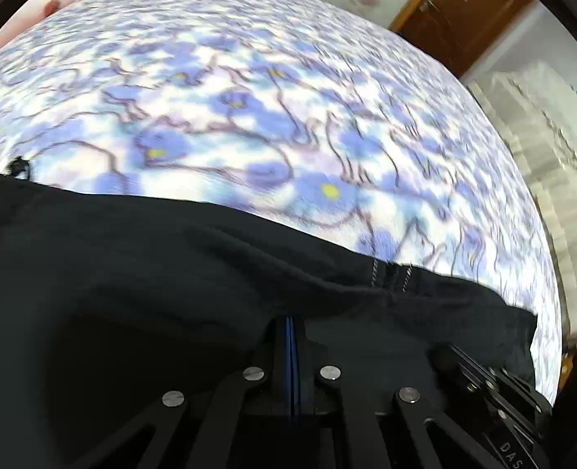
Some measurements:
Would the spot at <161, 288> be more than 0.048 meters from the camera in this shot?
yes
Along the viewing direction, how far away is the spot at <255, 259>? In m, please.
Close to 0.117 meters.
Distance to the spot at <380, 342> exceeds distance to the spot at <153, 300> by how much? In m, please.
By about 0.034 meters.
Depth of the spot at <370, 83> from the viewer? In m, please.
Its depth is about 0.318 meters.
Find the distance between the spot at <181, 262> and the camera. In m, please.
Its depth is about 0.107 meters.
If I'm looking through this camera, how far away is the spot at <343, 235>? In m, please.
That's 0.158 meters.
